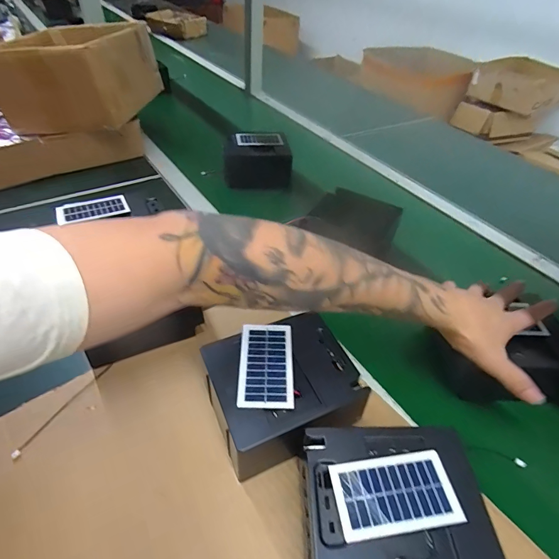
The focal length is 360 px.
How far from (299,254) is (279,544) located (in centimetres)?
25.3

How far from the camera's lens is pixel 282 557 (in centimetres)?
30.8

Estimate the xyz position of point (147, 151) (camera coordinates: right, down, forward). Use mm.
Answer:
(-295, -287, 808)

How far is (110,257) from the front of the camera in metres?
0.257

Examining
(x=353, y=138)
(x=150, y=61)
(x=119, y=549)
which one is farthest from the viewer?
(x=353, y=138)

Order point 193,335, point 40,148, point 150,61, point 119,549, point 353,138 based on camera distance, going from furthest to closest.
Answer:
point 353,138
point 150,61
point 40,148
point 193,335
point 119,549

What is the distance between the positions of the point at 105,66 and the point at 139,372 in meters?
0.569

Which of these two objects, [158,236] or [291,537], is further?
[291,537]

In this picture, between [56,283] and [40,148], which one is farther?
[40,148]

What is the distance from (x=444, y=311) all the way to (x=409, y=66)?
6.419 ft

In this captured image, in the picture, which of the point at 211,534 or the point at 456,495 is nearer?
the point at 456,495

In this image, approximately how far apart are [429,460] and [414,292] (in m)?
0.142

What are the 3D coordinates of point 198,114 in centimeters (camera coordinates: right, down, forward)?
(-26.0, -53.1, 116.0)

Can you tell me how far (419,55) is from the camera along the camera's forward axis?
1.840 m

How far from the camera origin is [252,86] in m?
1.143

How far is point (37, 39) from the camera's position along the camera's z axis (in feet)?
2.227

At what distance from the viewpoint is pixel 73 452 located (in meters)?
0.360

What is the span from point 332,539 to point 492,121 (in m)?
1.871

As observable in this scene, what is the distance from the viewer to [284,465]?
36.1cm

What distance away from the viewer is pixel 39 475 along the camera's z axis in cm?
34.1

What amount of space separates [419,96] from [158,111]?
1.349m

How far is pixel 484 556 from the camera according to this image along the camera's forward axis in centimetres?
26.0

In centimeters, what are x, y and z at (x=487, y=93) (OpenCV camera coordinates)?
(92.1, -82.1, 159.4)
